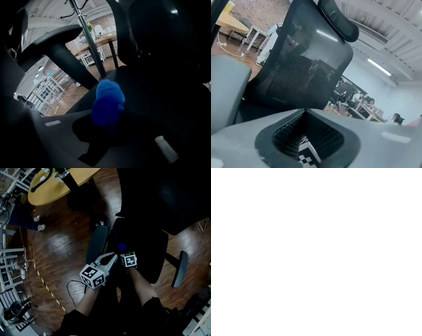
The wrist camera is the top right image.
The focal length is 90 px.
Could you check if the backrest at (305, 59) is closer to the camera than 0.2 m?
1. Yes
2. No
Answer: 2. No
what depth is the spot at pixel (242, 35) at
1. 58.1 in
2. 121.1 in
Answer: 1. 58.1 in
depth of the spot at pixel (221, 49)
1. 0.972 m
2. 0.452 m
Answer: 1. 0.972 m
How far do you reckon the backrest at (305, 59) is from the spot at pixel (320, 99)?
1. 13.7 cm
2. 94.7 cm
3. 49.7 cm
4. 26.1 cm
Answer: 4. 26.1 cm
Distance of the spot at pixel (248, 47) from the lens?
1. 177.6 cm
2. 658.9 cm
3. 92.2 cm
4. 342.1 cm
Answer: 1. 177.6 cm
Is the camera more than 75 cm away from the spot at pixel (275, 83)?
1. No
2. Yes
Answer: 1. No
